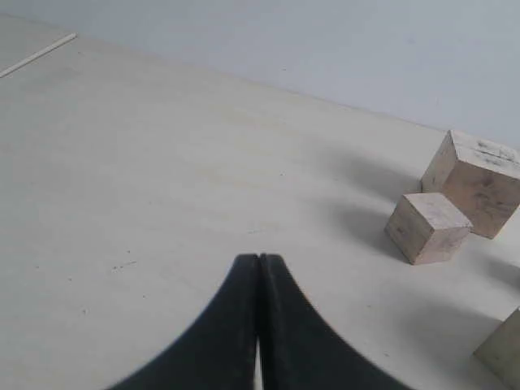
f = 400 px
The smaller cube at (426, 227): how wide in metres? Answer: 0.070 meters
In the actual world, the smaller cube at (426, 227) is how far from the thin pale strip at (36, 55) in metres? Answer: 0.585 meters
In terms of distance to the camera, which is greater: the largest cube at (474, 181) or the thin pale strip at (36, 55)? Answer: the thin pale strip
